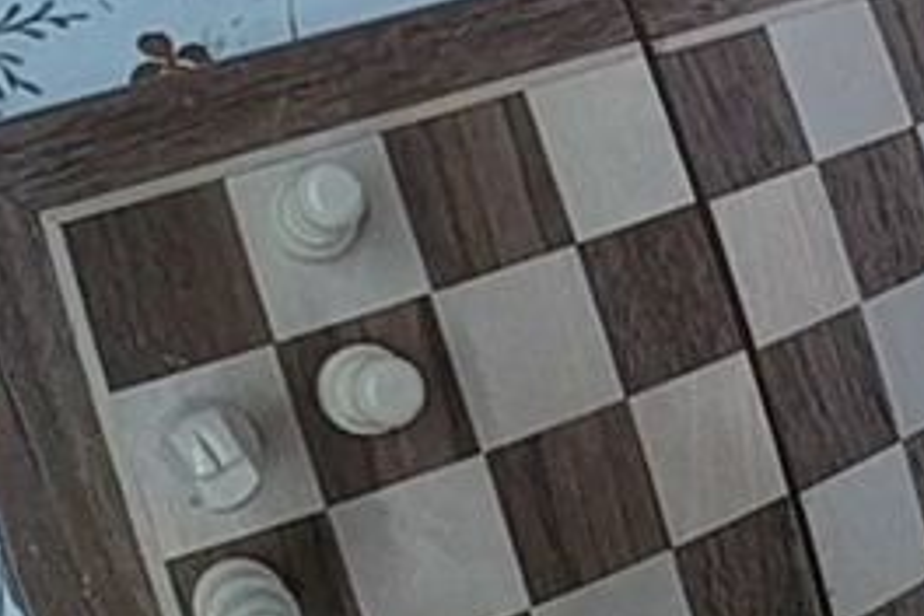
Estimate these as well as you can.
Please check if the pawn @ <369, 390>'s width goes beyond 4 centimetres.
No
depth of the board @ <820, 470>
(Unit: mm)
218 millimetres
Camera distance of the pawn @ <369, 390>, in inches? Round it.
8 inches
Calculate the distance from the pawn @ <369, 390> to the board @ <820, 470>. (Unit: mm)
96 millimetres
